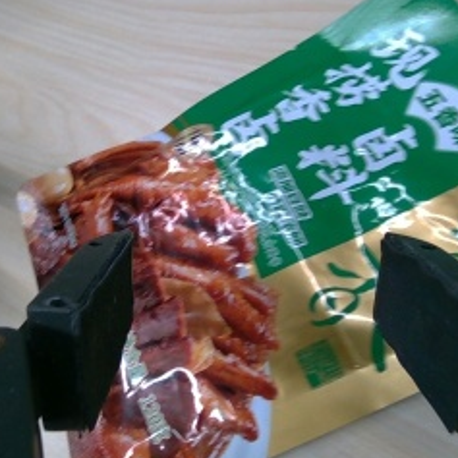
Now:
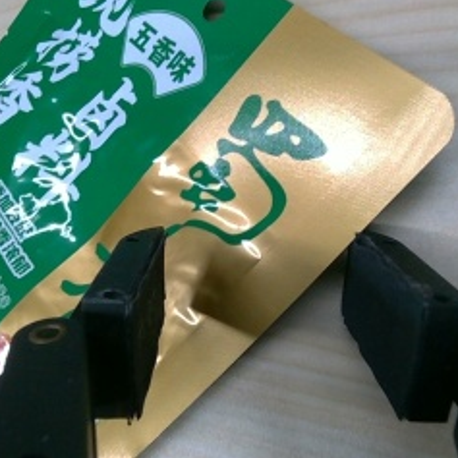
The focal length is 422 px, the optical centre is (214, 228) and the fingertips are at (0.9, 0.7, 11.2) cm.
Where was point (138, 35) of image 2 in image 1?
[426, 97]
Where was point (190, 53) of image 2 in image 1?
out of view
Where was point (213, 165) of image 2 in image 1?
out of view
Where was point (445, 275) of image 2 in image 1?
out of view
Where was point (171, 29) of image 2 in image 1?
out of view
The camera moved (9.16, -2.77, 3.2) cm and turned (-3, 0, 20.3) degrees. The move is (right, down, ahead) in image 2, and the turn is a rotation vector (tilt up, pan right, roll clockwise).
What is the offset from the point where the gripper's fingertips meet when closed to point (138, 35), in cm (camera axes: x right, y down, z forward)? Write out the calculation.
Match in image 1: (426, 97)
Lens distortion: small
With the camera's turn undone = (426, 97) rotated by (3, 0, -20.3) degrees = (367, 5)
Disparity in x = 367 − 138 = 229 px
Pixels from centre = 367 − 214 = 153 px
Depth = (focal length × move right − pixels from centre × move ahead) / disparity = (422 × 9.16 − 153 × 3.2) / 229 = (3865.52 − 489.6) / 229 = 3375.92 / 229 = 14.7 cm
Right of the camera = (x − centre x) × depth / focal length = (138 − 214) × 14.7 / 422 = -2.6 cm
Down from the camera = (y − centre y) × depth / focal length = (35 − 228) × 14.7 / 422 = -6.7 cm
From the fingertips = (right, down, depth) − fingertips = (-2.6, -6.7, 14.7) − (0.9, 0.7, 11.2) = (-3.5, -7.4, 3.5) cm
Between the fingers? no
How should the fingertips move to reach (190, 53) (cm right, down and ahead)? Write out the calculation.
Match in image 1: out of view, so can't triangulate
Estimated depth ≈ 13.4 cm
Right of the camera = (x − centre x) × depth / focal length = (190 − 214) × 13.4 / 422 = -0.8 cm
Down from the camera = (y − centre y) × depth / focal length = (53 − 228) × 13.4 / 422 = -5.6 cm
From the fingertips = (right, down, depth) − fingertips = (-0.8, -5.6, 13.4) − (0.9, 0.7, 11.2) = (-1.7, -6.3, 2.2) cm
Between the fingers? no
